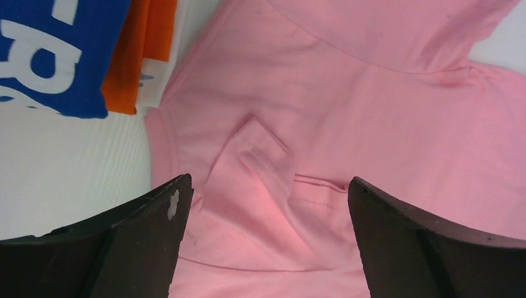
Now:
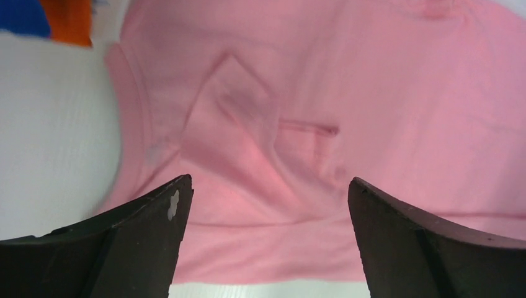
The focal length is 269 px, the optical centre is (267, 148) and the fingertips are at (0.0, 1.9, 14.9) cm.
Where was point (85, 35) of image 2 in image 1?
[132, 104]
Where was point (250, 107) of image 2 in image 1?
[268, 163]
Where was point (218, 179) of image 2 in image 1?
[234, 227]
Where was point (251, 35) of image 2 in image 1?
[273, 100]
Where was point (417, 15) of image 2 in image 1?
[433, 82]
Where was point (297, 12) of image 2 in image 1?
[317, 79]
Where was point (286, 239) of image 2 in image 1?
[295, 286]
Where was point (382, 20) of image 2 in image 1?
[398, 87]
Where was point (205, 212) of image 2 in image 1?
[218, 255]
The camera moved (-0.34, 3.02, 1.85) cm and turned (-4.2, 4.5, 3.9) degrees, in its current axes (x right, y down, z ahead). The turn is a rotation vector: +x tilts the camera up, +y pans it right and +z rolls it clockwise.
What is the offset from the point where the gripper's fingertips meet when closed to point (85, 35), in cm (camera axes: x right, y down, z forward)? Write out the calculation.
In image 1: (132, 104)
Lens distortion: small
Corrected for the turn = (132, 104) rotated by (4.2, -4.5, -3.9) degrees = (99, 92)
Parallax in y = 92 - 35 = 57 px
Pixels from centre = 92 - 148 = -56 px
Depth = (focal length × move down - pixels from centre × move ahead) / parallax = (269 × 3.02 - (-56) × 1.85) / 57 = (812.38 - (-103.6)) / 57 = 915.98 / 57 = 16.1 cm
Right of the camera ≈ -11.0 cm
Down from the camera ≈ -6.9 cm
Offset = (right, down, depth) - fingertips = (-11.0, -6.9, 16.1) - (0.0, 1.9, 14.9) = (-11.0, -8.8, 1.2) cm
Would closing now pinch that exact spot? no
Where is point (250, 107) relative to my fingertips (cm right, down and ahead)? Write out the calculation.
In image 1: (268, 163)
Lens distortion: small
Corrected for the turn = (268, 163) rotated by (4.2, -4.5, -3.9) degrees = (247, 144)
Parallax in y = 144 - 107 = 37 px
Pixels from centre = 144 - 148 = -4 px
Depth = (focal length × move down - pixels from centre × move ahead) / parallax = (269 × 3.02 - (-4) × 1.85) / 37 = (812.38 - (-7.4)) / 37 = 819.78 / 37 = 22.2 cm
Right of the camera = (x - centre x) × depth / focal length = (250 - 267) × 22.2 / 269 = -1.4 cm
Down from the camera = (y - centre y) × depth / focal length = (107 - 148) × 22.2 / 269 = -3.4 cm
Offset = (right, down, depth) - fingertips = (-1.4, -3.4, 22.2) - (0.0, 1.9, 14.9) = (-1.4, -5.3, 7.3) cm
Would closing now pinch that exact spot? no
